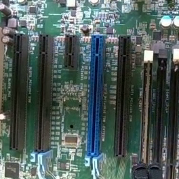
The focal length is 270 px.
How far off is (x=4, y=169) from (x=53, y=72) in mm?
88

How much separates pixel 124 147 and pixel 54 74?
0.258 feet

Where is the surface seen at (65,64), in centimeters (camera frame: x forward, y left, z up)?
(20.5, 1.7, 1.8)

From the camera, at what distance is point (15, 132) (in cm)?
21.2

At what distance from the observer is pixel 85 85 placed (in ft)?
0.690

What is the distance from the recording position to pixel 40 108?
0.685 ft

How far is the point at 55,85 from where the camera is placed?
0.706 ft

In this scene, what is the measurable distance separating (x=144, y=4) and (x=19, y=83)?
114 mm

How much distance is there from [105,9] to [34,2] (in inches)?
2.26

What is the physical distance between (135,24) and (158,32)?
0.062ft

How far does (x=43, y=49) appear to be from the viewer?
0.210m

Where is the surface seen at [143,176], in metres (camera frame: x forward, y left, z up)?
(0.138, -0.029, -0.046)

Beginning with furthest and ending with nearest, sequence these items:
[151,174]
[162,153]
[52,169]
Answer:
[52,169] → [162,153] → [151,174]

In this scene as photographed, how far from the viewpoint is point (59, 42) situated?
21.6 centimetres

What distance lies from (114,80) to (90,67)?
0.021 metres

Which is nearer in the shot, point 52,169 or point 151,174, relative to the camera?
point 151,174

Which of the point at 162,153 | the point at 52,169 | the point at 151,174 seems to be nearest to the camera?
the point at 151,174

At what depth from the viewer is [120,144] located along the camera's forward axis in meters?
0.196

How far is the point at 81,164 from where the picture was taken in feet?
0.685

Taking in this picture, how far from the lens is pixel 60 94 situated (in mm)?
214

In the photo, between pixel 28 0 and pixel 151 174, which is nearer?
pixel 151 174

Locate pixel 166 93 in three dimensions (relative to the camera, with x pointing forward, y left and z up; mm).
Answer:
(194, -58, -3)

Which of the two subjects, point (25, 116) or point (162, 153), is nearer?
point (162, 153)
